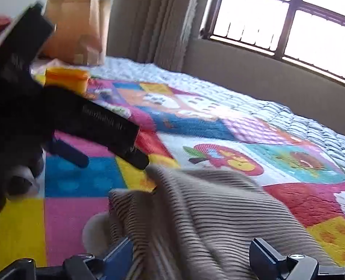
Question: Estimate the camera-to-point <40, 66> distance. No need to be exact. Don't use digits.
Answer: ninety-two centimetres

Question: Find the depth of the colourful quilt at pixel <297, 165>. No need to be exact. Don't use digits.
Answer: fifty-one centimetres

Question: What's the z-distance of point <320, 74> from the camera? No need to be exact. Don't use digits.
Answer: one hundred seventy-nine centimetres

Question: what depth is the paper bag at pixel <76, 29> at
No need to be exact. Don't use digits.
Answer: one hundred six centimetres

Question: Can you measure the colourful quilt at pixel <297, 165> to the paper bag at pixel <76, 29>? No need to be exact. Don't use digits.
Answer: one hundred one centimetres

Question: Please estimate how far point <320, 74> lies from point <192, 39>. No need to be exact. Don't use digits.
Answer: one hundred seven centimetres

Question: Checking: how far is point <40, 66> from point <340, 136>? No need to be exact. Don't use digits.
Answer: one hundred twenty-four centimetres

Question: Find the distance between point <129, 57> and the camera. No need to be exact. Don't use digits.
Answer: two hundred thirty-seven centimetres

